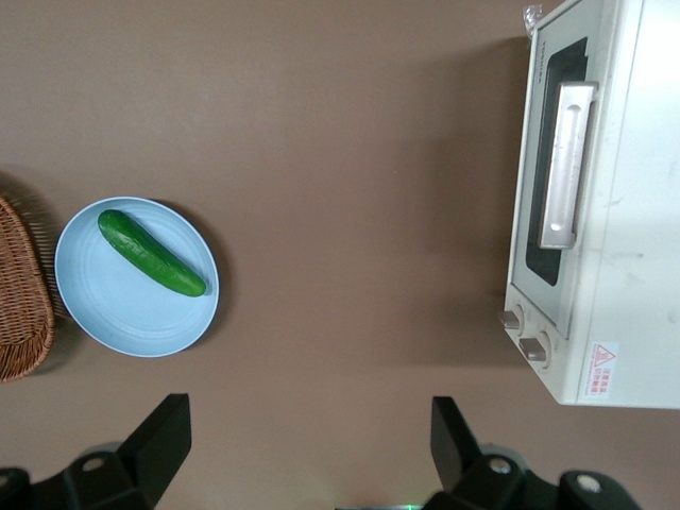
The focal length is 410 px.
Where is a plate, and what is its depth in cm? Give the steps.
Location: (125, 310)
Edges: (56, 276), (217, 276)
Apparent size = 217 - 56 = 161 px
Real size: about 21.4 cm
Distance = focal length * real size / apparent size = 410 * 21.4 / 161 = 54.5 cm
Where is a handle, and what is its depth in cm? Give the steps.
Location: (575, 95)
Edges: (555, 247), (578, 82)
Apparent size = sqrt((578 - 555)^2 + (247 - 82)^2) = 167 px
Real size: about 13.1 cm
Distance = focal length * real size / apparent size = 410 * 13.1 / 167 = 32.2 cm
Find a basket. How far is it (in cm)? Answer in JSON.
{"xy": [27, 313], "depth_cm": 57.2}
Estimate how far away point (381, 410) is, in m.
0.609
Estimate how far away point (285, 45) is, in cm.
48.4
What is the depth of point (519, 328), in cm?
46.7
